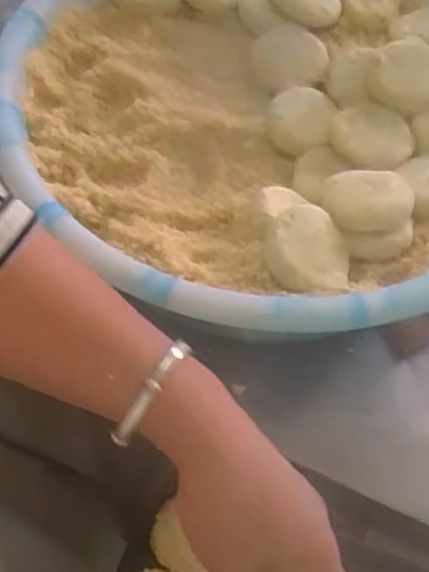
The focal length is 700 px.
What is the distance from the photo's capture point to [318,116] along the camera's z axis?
0.524 m

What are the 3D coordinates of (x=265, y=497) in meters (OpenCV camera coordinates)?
(0.025, 0.107, 0.348)

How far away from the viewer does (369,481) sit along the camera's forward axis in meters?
0.494

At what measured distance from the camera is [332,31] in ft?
1.893

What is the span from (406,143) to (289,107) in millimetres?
88

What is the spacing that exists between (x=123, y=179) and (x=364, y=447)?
0.849 ft

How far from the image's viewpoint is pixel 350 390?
529mm

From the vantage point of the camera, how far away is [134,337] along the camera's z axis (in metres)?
0.353

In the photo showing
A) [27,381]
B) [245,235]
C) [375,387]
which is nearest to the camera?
[27,381]

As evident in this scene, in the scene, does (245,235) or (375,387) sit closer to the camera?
(245,235)

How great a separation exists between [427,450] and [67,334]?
11.69 inches

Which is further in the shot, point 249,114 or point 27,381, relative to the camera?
point 249,114

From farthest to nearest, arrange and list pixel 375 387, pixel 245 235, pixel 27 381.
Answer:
pixel 375 387 > pixel 245 235 > pixel 27 381

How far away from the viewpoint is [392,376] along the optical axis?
21.17 inches

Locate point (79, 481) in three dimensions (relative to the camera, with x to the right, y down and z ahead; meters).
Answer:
(-0.221, 0.321, 1.112)

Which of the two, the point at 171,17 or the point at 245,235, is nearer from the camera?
the point at 245,235

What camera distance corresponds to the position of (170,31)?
576 millimetres

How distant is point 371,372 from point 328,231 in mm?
140

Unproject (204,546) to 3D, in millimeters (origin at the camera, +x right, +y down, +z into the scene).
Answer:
(-5, 134, 352)

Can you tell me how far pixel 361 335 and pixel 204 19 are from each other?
28.9cm

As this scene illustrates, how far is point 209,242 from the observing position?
0.476 meters

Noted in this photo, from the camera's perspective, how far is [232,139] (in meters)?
0.522
